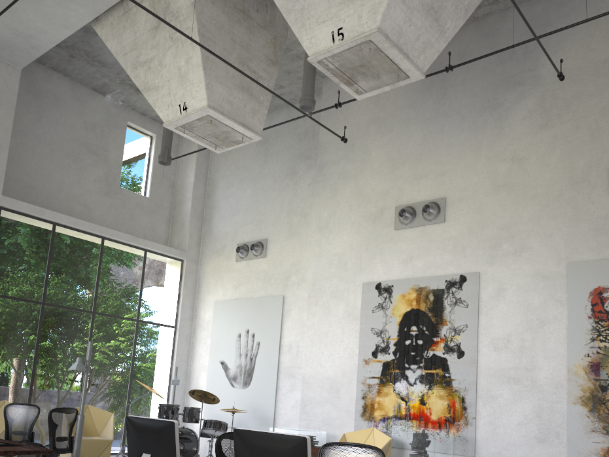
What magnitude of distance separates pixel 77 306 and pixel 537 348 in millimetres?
27188

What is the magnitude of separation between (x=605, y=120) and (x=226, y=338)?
9061 mm

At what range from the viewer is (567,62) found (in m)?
9.68

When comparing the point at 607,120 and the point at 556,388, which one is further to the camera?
the point at 607,120

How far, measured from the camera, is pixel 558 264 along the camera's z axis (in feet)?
28.7

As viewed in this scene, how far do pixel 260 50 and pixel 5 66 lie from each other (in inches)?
220

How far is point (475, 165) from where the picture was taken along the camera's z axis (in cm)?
1021

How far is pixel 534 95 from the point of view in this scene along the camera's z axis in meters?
9.88

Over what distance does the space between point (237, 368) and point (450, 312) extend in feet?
18.7

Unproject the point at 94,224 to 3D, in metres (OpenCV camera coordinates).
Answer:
(-4.69, -0.06, 13.07)

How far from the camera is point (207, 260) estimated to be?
1502cm

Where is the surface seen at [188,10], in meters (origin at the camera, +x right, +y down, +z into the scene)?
(-1.74, -3.24, 9.30)

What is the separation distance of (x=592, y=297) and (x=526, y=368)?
141 centimetres

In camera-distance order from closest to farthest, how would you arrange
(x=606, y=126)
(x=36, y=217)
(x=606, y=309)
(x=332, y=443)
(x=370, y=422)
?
(x=332, y=443), (x=606, y=309), (x=606, y=126), (x=370, y=422), (x=36, y=217)

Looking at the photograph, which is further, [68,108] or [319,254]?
[68,108]

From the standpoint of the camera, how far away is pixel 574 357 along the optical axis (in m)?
8.17

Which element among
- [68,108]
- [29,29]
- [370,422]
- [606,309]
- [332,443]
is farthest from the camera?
[68,108]

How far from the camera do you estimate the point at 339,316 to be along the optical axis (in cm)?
1117

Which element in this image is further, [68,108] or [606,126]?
[68,108]

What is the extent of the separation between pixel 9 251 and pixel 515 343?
2779 centimetres

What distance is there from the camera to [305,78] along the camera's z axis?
8552 mm

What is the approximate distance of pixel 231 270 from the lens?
1428 centimetres

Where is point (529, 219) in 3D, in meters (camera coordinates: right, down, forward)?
(3.61, -0.13, 9.28)
